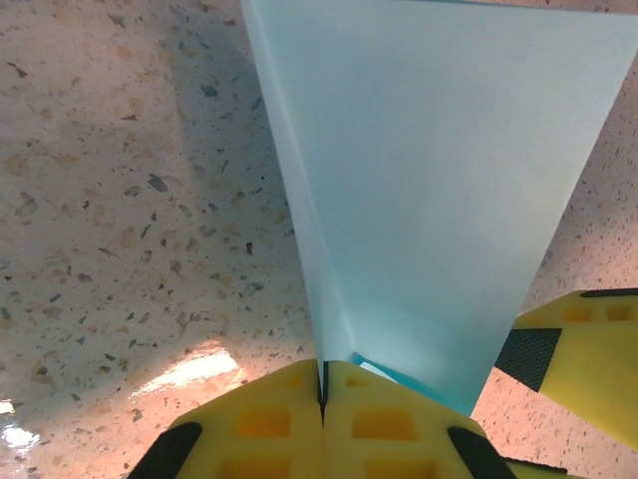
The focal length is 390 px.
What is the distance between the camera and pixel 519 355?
5.45 inches

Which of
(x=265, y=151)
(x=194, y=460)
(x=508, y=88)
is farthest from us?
(x=265, y=151)

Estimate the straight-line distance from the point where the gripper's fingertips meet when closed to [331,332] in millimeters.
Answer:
24

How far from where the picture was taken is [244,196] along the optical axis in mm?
106

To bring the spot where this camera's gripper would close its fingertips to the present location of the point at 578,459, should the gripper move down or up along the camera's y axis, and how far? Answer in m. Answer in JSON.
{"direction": "down", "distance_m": 0.099}

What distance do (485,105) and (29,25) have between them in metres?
0.09

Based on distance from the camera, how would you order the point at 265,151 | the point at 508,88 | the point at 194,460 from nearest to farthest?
the point at 194,460
the point at 508,88
the point at 265,151

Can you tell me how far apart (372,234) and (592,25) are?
59mm

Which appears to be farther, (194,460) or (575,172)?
(575,172)

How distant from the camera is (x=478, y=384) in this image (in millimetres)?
112

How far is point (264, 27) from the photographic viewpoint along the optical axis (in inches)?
3.51

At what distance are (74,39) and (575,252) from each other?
21.8 cm

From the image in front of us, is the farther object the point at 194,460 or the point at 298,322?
the point at 298,322

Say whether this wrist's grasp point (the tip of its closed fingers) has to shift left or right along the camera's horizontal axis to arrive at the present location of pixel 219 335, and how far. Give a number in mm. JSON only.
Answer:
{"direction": "left", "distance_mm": 29}

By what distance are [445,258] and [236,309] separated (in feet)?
0.19

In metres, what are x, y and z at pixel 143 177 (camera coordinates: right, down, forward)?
(-0.042, -0.015, 0.093)

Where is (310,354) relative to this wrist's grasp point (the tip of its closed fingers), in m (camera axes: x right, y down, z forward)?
(-0.004, 0.003, 0.032)

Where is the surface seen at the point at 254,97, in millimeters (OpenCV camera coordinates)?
(-17, -38, 103)

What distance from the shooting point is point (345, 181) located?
96 millimetres

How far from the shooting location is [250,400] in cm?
7.1

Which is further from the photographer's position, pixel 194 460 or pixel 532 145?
pixel 532 145

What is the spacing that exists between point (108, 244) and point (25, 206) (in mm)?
18

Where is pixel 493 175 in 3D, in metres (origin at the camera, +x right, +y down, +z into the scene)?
(0.038, -0.014, 0.083)

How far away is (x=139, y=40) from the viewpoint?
3.46 inches

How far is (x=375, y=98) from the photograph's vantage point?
0.09 meters

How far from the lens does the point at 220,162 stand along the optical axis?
0.10 meters

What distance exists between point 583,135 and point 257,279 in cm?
8.5
